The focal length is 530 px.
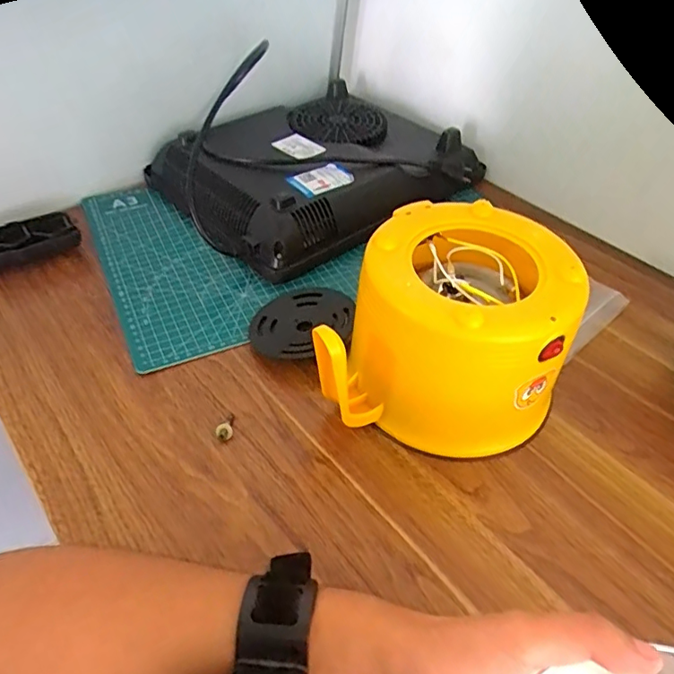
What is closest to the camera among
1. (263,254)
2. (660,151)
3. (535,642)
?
(535,642)

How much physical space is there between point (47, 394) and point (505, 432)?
35.9 centimetres

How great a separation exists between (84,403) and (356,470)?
0.724 feet

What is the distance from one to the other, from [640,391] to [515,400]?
0.167m

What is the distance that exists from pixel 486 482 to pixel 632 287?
1.042 feet

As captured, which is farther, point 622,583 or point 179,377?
point 179,377

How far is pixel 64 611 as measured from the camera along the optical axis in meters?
0.251

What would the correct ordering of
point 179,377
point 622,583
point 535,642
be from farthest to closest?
point 179,377 > point 622,583 > point 535,642

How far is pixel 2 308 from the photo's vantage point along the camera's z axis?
516mm

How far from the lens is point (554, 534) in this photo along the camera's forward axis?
35.5 centimetres

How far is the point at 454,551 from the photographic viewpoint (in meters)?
0.345

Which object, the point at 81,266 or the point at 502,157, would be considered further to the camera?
the point at 502,157

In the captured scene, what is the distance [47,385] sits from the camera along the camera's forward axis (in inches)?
17.22

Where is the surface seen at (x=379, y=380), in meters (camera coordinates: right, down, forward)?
(0.031, 0.032, 0.393)

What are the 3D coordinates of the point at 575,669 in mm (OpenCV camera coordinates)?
(113, 157, 251)

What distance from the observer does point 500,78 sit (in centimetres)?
75.8

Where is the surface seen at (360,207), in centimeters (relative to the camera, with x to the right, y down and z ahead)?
(2.5, -13.8, 56.8)

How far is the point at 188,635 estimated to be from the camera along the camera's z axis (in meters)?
0.250

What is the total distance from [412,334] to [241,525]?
169 millimetres

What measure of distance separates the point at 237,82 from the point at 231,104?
3.3cm

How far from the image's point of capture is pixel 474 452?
391 millimetres

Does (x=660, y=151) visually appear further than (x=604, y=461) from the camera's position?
Yes

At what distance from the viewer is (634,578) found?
1.105 ft
